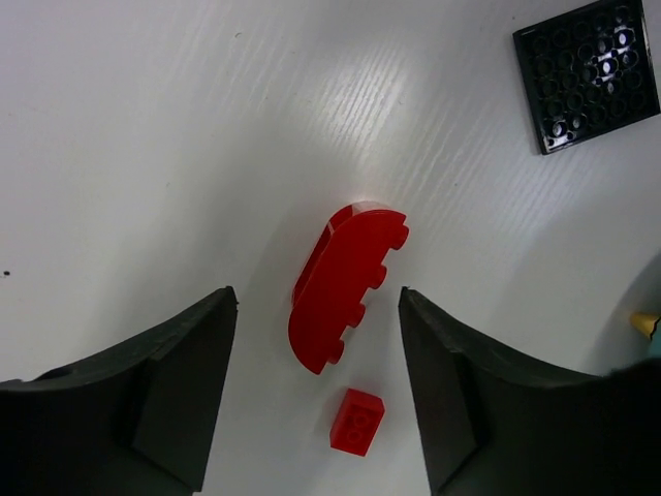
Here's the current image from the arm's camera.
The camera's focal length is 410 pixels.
### From the camera, how far is the point at (358, 452) in cm? Format: JSON
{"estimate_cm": 17.2}

### i need the depth for the point at (340, 434)
Report lengths in cm. Format: JSON
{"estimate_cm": 17.1}

### In the actual world, the point at (340, 434) is how far from the point at (239, 20) in cm? Format: JSON
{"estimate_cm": 16.8}

### Is the point at (228, 468) less than 30 centimeters from the camera? Format: JSON
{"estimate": true}

### Please compare the point at (604, 331) and the point at (145, 171) and say which is nearer to the camera. Format: JSON
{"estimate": "point at (145, 171)"}

### camera to the point at (601, 321) distance pls
Report lengths in cm. Format: JSON
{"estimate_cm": 17.7}

### please estimate depth for the point at (239, 20)
Report lengths in cm. Format: JSON
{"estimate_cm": 14.6}

